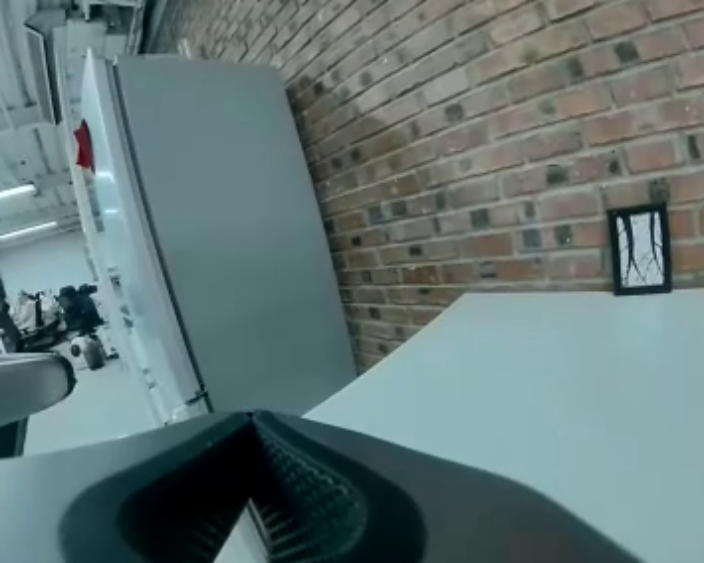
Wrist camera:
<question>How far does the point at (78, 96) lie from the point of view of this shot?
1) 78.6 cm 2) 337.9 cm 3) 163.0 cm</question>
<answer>1</answer>
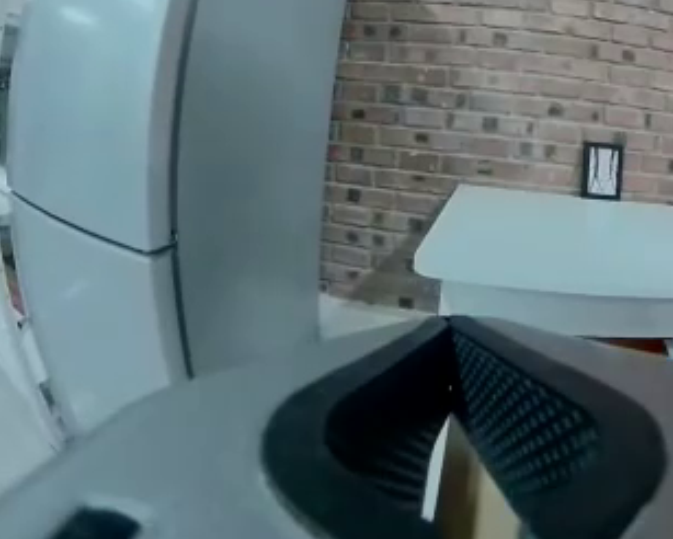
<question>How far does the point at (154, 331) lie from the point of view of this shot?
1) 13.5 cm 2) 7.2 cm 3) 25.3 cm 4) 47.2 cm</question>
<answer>4</answer>
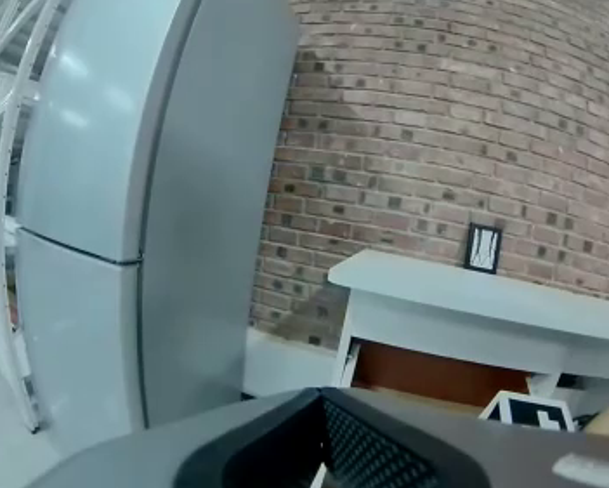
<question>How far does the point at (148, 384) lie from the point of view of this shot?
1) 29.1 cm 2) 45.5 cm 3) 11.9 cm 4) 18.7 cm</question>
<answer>2</answer>
